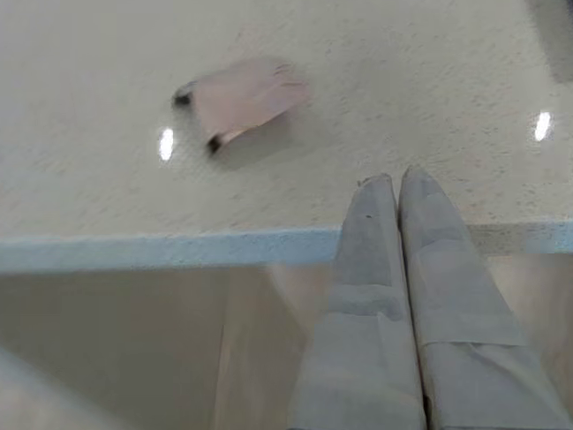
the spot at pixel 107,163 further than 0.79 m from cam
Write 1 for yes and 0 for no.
0
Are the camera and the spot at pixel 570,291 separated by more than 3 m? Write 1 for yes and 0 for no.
0
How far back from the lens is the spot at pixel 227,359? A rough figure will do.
Looking through the camera, the spot at pixel 227,359 is about 1.23 m away.
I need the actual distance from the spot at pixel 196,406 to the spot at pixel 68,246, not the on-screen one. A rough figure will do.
The distance of the spot at pixel 196,406 from the spot at pixel 68,246 is about 0.79 m.
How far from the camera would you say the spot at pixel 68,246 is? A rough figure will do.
From the lens, the spot at pixel 68,246 is about 0.38 m away.
